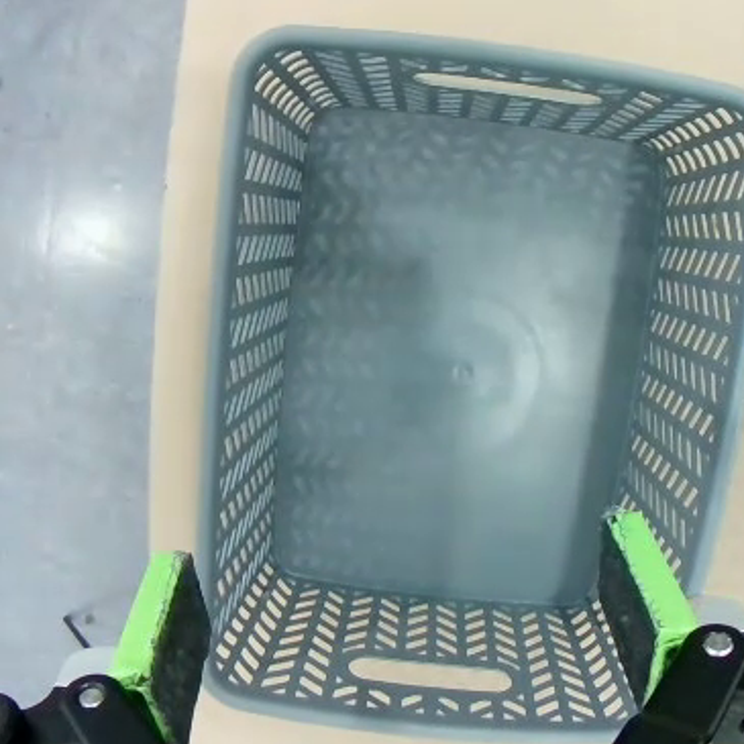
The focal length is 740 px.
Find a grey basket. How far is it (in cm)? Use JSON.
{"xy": [490, 251], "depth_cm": 40.1}
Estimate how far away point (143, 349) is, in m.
1.31
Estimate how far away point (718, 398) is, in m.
0.30
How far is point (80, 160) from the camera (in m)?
1.26
